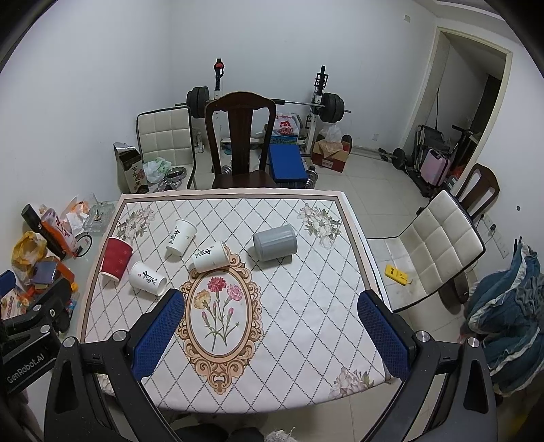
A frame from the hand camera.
The depth of the surface at (309, 116) is 6.5ft.
Taking depth into account, the surface at (216, 373) and the surface at (309, 116) are 7.5ft apart.
Looking through the camera, the surface at (95, 282) is about 1.5ft away.
The range from the camera to the surface at (367, 187) is 6.8ft.
The estimated depth of the surface at (409, 186) from the camera is 7.4ft.
The camera sees the surface at (216, 373) at a depth of 1.2ft.
In camera coordinates, the surface at (277, 64) has a depth of 5.3ft.
